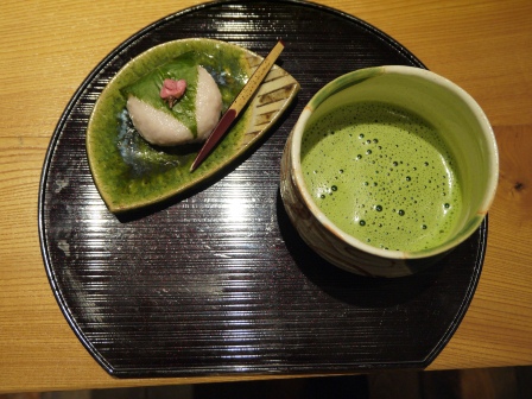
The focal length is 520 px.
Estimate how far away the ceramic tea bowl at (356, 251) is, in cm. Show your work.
Endpoints: (280, 171), (498, 171)
Physical size ≈ 13.3 cm
Size in the image = 498 - 280 = 218 px
Depth = focal length * physical size / size in the image = 520 * 13.3 / 218 = 31.7 cm
